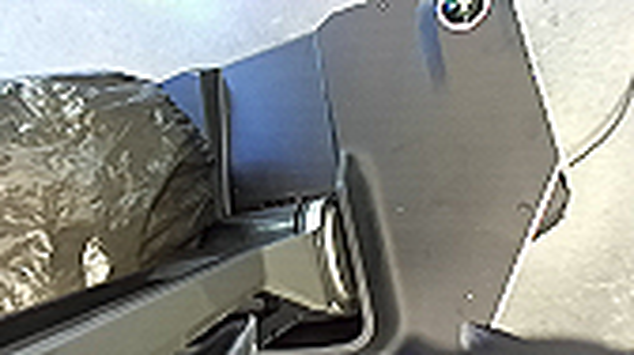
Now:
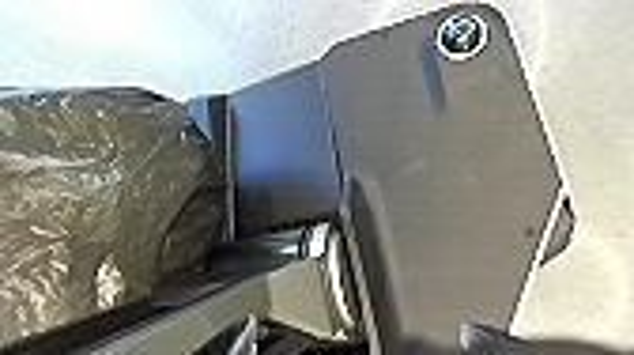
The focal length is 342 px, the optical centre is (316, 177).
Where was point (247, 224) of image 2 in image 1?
[242, 201]
